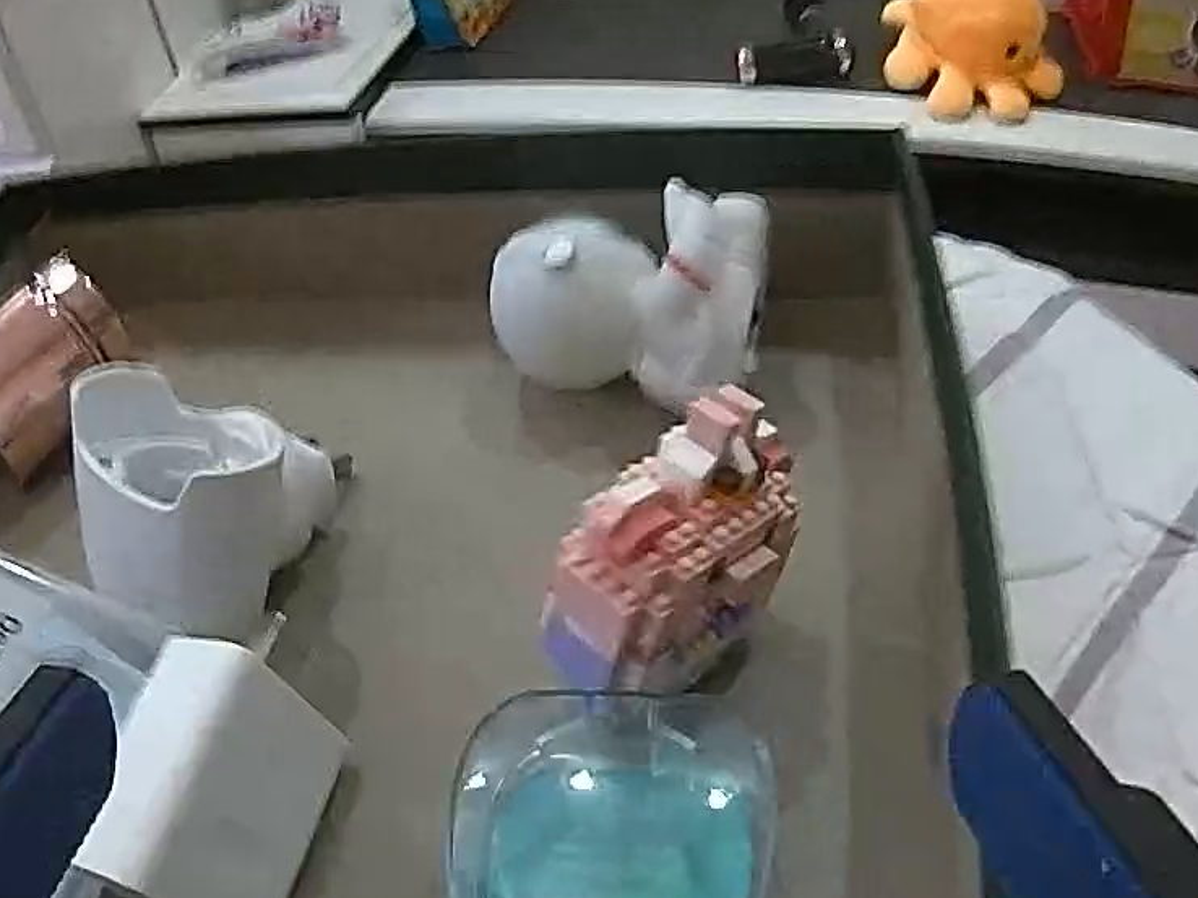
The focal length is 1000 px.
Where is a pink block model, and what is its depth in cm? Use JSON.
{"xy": [684, 552], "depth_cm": 16.7}
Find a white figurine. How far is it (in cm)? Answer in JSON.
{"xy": [627, 297], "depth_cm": 23.4}
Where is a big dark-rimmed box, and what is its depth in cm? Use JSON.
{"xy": [965, 517], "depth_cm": 16.3}
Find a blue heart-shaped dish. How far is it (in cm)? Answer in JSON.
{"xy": [609, 882], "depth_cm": 16.0}
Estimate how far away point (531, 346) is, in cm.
24.6
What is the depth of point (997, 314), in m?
0.260
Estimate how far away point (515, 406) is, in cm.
26.2
